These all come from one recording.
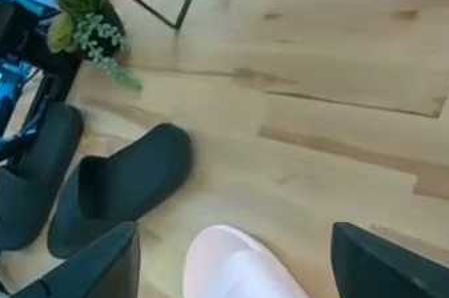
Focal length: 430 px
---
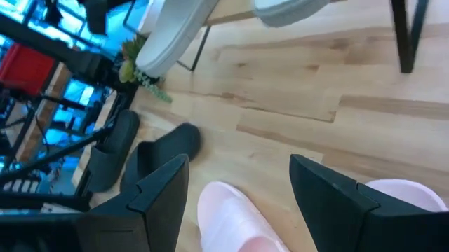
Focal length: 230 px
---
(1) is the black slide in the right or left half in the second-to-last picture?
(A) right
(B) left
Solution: B
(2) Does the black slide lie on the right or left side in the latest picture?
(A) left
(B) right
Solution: A
